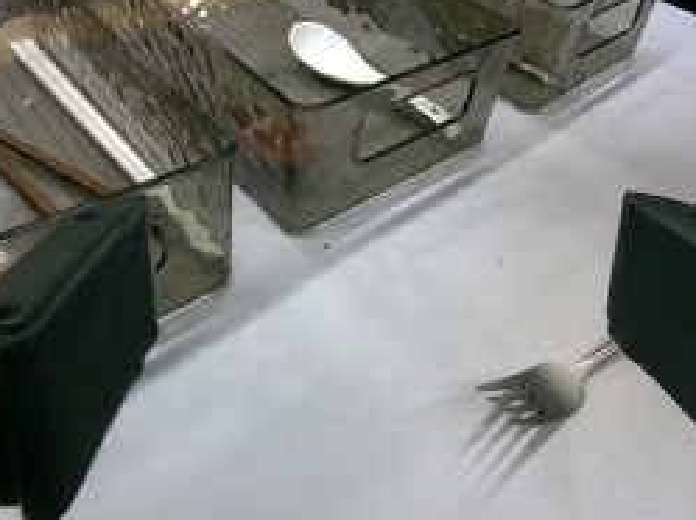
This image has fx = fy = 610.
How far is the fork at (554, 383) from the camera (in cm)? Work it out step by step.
Real size ≈ 2.1 cm
Edges: (547, 364), (566, 416)
Size in pixels = √((566 - 547)² + (416 - 364)²) = 55 px
Depth = focal length · real size / size in pixels = 610 · 2.1 / 55 = 23.3 cm
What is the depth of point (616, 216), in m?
0.335
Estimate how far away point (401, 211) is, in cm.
32.1
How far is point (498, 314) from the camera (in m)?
0.276
